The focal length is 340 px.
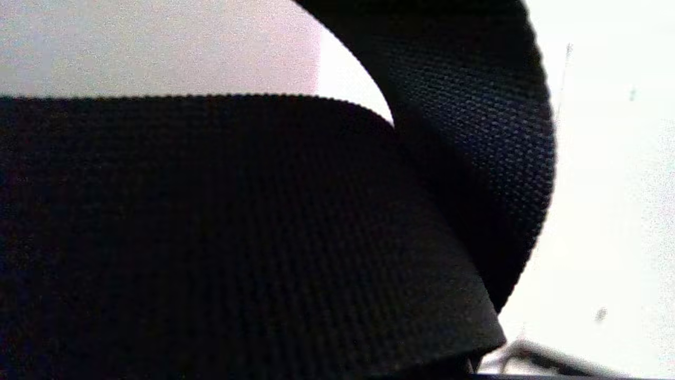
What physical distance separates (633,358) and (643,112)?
0.328m

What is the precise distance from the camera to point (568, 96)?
524 mm

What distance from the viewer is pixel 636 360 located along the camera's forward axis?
430 mm

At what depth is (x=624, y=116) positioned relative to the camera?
484 mm

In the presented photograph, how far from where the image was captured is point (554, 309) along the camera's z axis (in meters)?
0.508

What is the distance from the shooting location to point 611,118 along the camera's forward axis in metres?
0.493

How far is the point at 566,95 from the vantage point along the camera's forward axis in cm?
52.6

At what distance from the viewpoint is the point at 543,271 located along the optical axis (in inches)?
20.80

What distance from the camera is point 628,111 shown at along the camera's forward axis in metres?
0.481

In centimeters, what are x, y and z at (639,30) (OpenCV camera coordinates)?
(40.8, -22.1, 46.2)

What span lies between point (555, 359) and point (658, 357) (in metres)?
0.115

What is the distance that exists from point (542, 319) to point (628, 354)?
0.102 meters

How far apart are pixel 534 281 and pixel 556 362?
0.115 m

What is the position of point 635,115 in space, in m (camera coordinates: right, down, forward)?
(0.415, -0.110, 0.475)

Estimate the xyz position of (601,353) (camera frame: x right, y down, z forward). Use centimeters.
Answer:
(35.3, 21.5, 45.5)

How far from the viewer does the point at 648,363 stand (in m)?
0.421

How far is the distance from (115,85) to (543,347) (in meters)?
0.604
